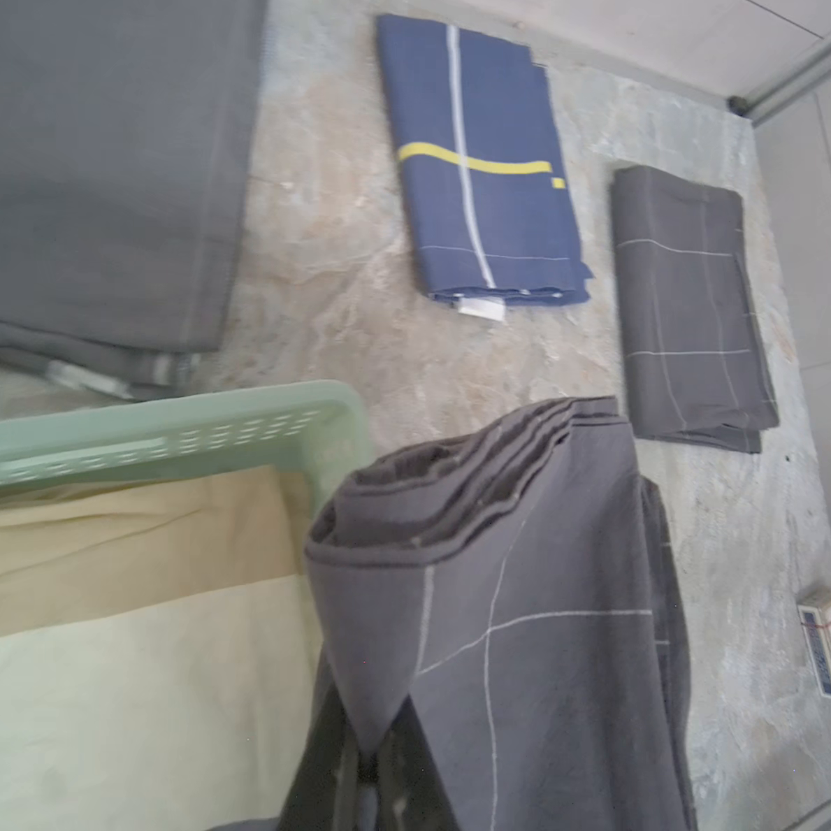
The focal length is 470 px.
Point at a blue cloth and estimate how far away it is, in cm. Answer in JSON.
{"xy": [524, 249], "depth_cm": 37.6}
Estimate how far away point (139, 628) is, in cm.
24.8
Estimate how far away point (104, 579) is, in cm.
24.5
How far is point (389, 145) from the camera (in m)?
0.356
